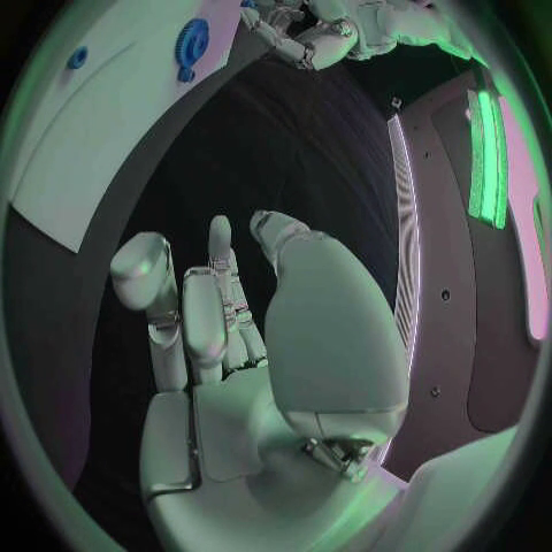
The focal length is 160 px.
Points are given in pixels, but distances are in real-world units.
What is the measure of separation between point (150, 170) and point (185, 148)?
74 millimetres

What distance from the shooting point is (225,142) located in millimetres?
257

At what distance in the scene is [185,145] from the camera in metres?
0.23

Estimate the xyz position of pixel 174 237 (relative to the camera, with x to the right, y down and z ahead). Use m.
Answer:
(-0.158, -0.050, 0.219)

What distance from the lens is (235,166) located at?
26.3 cm

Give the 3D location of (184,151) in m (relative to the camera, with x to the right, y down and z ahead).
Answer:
(-0.162, -0.186, 0.225)

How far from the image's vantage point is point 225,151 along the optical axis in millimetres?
256

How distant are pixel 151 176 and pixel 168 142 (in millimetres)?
62

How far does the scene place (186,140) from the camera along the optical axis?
0.741 ft

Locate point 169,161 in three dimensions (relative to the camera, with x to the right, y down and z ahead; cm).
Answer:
(-18.4, -16.5, 21.4)

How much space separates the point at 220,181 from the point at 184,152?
3.41 inches

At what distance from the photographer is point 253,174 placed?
0.910 ft

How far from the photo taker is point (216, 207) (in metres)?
0.25

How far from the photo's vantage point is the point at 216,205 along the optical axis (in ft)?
0.81

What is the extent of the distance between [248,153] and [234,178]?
0.200ft

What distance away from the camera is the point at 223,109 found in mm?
255
